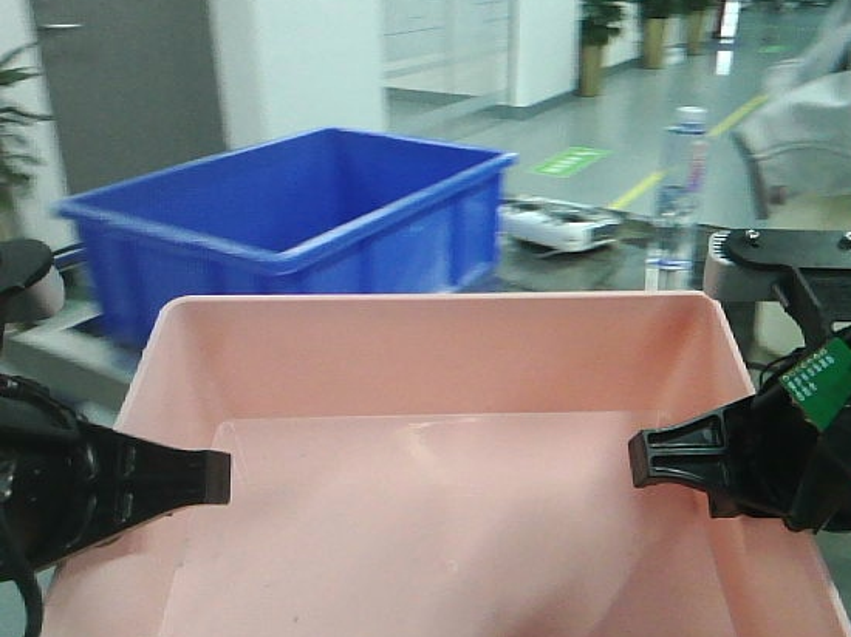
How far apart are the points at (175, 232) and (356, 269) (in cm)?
19.4
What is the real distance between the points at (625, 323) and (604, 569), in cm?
14.3
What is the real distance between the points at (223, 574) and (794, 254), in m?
0.337
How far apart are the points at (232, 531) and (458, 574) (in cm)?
13.5
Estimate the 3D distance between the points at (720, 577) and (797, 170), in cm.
45.0
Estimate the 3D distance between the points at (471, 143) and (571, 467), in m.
0.740
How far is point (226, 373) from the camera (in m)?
0.472
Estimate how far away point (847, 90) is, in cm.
71.1
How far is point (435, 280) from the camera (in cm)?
95.7
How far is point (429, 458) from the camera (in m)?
0.481
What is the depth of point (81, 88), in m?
3.117
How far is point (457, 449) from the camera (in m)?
0.486
